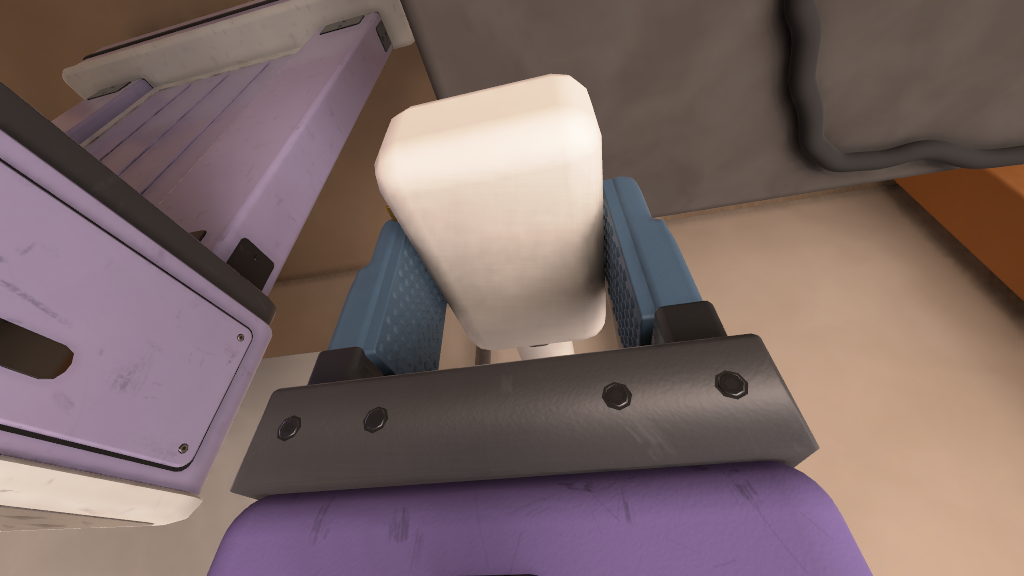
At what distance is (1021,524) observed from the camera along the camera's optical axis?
65.9cm

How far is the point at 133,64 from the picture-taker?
70.4 cm

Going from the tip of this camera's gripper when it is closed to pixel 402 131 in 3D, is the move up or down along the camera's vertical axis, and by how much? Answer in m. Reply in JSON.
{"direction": "up", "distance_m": 0.023}

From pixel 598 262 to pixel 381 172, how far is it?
6.9cm

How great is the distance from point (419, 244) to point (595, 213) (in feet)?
0.168

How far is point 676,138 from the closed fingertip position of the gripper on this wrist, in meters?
0.208

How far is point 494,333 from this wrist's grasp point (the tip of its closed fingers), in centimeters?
3.9

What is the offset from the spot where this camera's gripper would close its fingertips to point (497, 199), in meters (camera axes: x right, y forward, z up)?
(-0.004, -0.036, 0.006)

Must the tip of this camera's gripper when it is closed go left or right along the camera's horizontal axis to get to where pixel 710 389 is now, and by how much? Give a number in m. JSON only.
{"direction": "right", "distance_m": 0.031}

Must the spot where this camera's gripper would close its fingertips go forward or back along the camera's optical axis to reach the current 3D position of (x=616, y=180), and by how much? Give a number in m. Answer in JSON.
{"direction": "back", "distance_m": 0.022}

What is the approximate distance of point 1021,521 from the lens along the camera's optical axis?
66.1cm

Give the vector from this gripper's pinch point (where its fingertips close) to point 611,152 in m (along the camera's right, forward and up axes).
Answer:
(0.075, 0.150, 0.087)

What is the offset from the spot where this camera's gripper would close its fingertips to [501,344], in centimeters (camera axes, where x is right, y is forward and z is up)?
(-0.5, 2.3, -4.0)

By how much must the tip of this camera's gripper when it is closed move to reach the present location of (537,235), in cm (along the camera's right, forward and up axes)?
(0.7, -2.6, -0.2)

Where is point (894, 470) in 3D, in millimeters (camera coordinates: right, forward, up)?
(770, 742, -368)

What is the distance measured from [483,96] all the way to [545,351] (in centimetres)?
10.7

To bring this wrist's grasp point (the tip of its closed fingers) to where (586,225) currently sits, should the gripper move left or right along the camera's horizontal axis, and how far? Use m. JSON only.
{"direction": "right", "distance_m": 0.020}

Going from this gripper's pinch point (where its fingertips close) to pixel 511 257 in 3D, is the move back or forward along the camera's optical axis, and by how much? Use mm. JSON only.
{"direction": "back", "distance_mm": 19}

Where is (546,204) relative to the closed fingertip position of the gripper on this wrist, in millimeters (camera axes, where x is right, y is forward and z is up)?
(8, -35, 5)

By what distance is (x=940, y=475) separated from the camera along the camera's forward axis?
2.370 feet
